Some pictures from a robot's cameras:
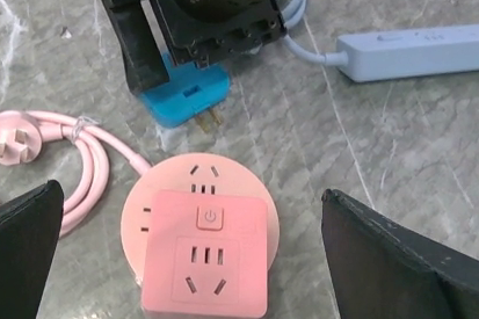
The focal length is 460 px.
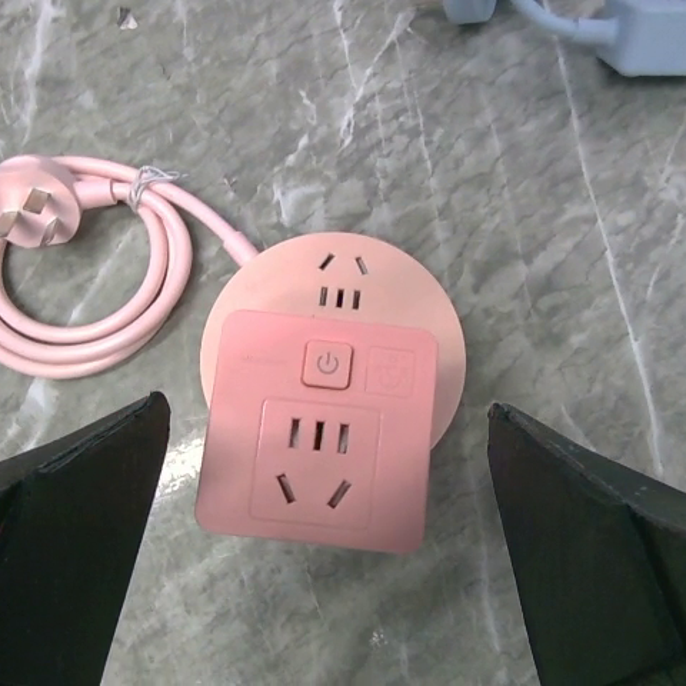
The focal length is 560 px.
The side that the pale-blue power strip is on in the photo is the right.
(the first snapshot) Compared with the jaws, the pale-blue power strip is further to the right in the image.
